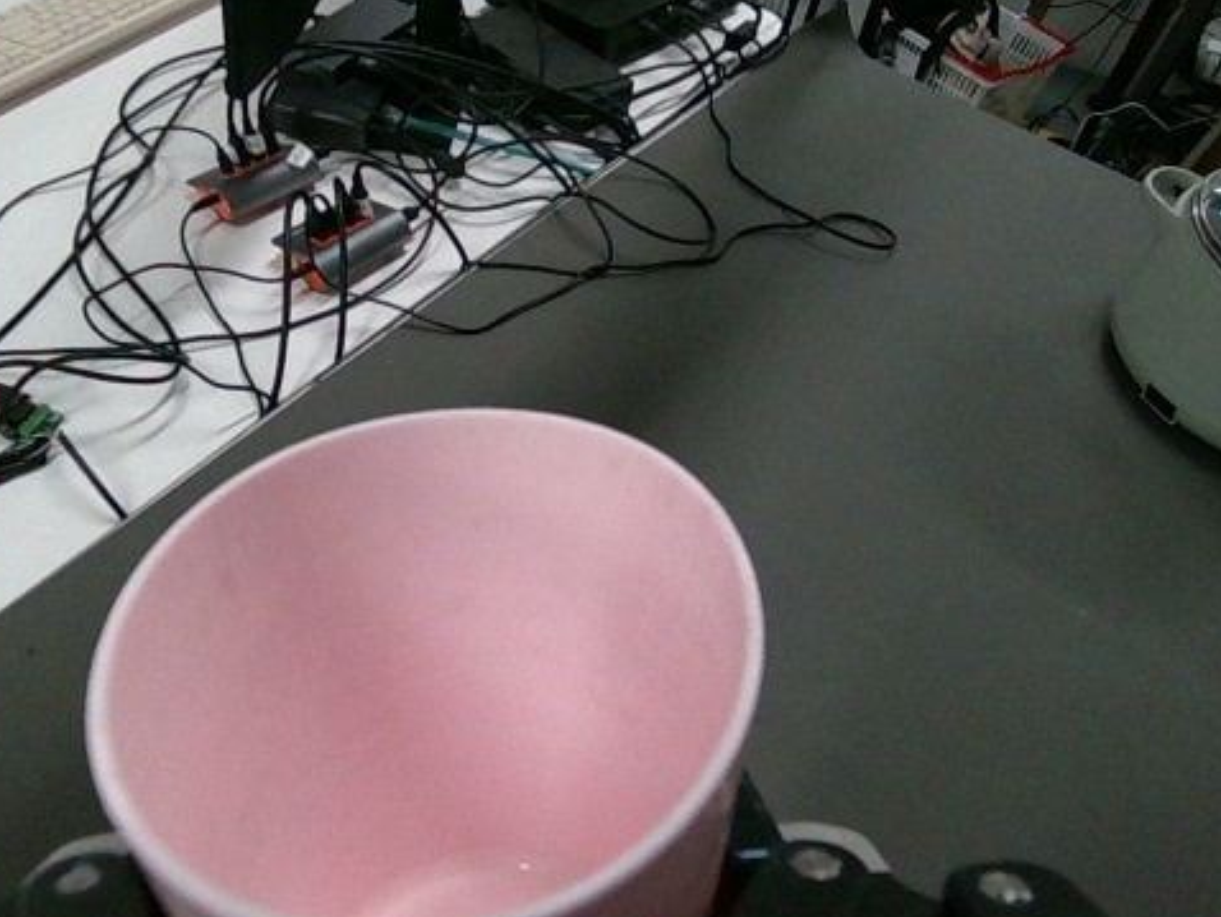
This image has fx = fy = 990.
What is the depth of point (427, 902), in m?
0.166
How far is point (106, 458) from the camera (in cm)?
66.5
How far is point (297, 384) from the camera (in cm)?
72.4
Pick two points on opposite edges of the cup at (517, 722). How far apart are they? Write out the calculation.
True size ≈ 6.6 cm
Edges: (88, 722), (752, 722)
Size in pixels = 752 - 88 = 664 px
